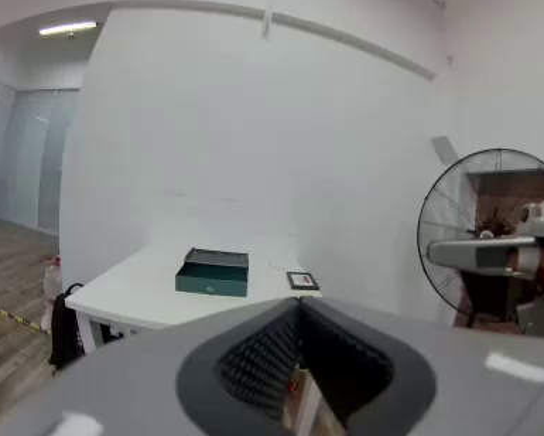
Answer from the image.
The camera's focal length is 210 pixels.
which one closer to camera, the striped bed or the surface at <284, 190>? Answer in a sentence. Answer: The camera can't see the striped bed from here.
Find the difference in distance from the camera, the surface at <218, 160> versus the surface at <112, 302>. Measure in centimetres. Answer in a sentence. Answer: With the surface at <112, 302> set to zero depth, the surface at <218, 160> sits at 50.1 cm.
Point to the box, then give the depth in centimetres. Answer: <214, 273>, 78.2 cm
